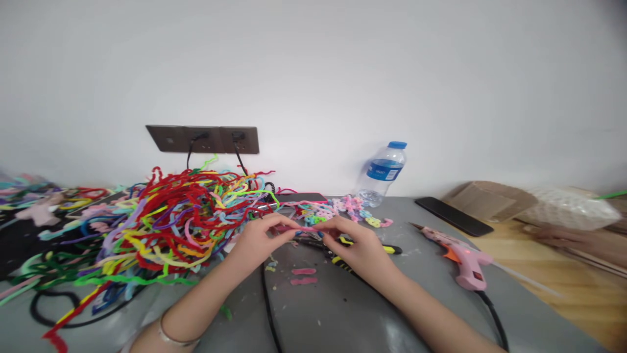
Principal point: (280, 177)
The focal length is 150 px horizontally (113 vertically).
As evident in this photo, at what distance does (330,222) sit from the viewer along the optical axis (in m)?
0.239

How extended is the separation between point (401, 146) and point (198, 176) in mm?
445

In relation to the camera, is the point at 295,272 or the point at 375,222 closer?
the point at 295,272

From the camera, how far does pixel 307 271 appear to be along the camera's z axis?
26.2 cm

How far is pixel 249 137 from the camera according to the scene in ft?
1.177

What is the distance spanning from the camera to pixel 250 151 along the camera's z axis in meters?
0.373

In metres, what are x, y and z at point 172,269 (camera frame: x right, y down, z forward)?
(-0.189, 0.215, 0.268)

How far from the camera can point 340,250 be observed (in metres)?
0.220

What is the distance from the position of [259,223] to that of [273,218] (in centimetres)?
2.3

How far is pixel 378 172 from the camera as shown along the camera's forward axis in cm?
34.9

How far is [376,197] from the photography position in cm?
44.3

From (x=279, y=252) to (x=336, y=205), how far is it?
7.95 inches

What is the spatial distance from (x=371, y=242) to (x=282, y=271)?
170 millimetres

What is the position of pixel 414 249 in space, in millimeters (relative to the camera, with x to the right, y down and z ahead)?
(264, 189, 300)

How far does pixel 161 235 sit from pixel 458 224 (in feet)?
2.182

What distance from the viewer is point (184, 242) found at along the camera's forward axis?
0.266 m

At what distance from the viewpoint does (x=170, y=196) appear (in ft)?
0.928

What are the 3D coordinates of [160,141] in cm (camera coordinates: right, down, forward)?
(-29.2, -11.6, 37.2)

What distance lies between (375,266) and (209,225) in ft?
0.933
